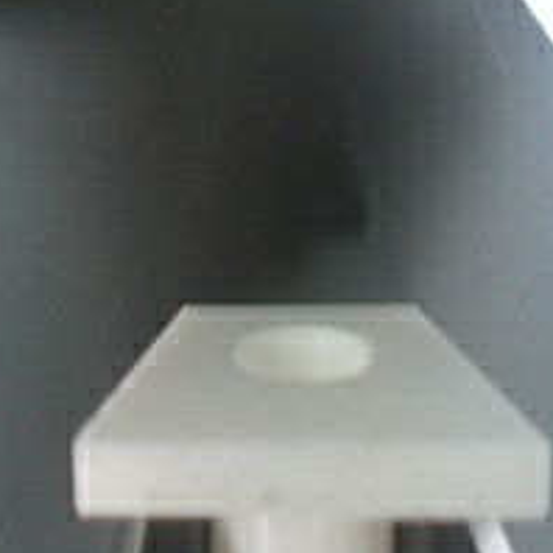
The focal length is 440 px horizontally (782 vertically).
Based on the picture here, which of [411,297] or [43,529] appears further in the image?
[43,529]

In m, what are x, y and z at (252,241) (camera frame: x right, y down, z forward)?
(-0.007, -0.005, 0.121)

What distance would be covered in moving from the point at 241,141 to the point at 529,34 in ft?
0.233

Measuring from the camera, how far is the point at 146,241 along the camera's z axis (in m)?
0.123

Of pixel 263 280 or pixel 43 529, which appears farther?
pixel 43 529

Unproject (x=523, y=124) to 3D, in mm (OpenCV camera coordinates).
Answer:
(61, -21, 110)

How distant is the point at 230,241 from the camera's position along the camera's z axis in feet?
0.400

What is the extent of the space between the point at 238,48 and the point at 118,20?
3.0 centimetres

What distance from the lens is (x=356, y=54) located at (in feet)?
0.357

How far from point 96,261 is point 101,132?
2.1 centimetres

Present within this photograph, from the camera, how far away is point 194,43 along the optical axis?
11.0 centimetres

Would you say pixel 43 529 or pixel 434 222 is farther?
pixel 43 529

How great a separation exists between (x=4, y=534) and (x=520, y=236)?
0.556 ft

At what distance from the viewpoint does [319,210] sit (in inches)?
4.66

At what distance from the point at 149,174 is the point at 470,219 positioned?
86mm

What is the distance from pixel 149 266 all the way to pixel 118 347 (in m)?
0.019

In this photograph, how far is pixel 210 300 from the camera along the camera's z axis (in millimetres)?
126

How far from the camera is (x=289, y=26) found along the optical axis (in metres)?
0.108

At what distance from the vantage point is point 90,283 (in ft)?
0.416

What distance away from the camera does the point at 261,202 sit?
119mm

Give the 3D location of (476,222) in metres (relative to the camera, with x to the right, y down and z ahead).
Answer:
(0.052, -0.008, 0.117)
